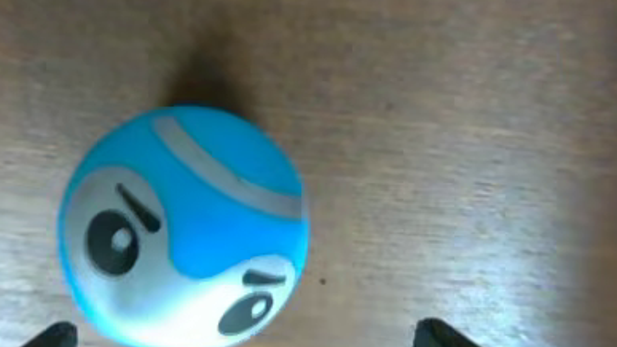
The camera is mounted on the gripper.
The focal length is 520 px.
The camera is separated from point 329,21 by 13.8 cm.
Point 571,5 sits 13.7 cm from the camera.
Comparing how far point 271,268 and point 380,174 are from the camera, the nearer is point 271,268.
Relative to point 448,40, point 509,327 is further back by 3.6 cm.
